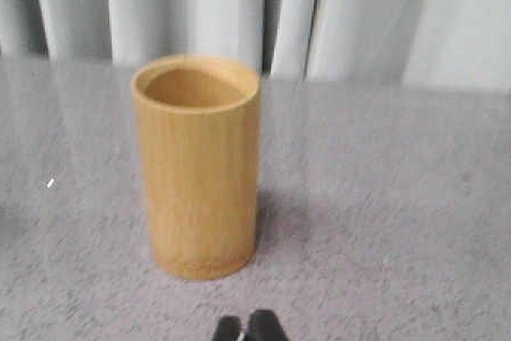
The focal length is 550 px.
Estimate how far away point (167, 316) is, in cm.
35.5
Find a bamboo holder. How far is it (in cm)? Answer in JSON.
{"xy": [199, 163], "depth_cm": 32.8}
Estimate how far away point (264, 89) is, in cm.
64.0
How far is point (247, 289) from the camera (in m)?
0.38
